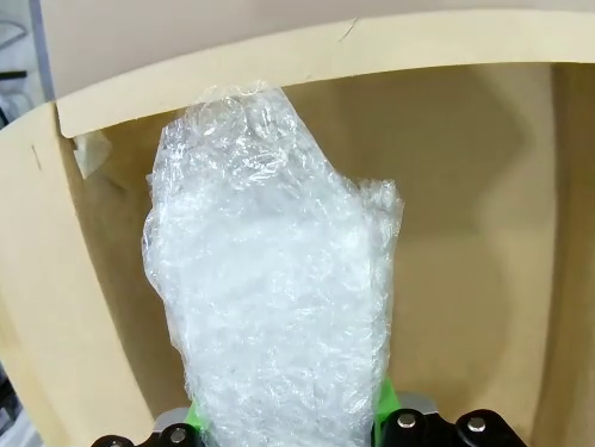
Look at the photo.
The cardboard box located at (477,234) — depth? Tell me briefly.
The cardboard box located at (477,234) lies at roughly 0.197m from the camera.
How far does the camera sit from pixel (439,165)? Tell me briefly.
In this image, the depth of pixel (439,165) is roughly 0.191m.
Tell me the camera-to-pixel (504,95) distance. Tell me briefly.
Measured from the camera, pixel (504,95) is 0.174m away.
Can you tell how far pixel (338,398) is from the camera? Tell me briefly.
Seen from the camera, pixel (338,398) lies at a depth of 0.104m.
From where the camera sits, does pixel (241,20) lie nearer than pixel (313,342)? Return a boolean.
false
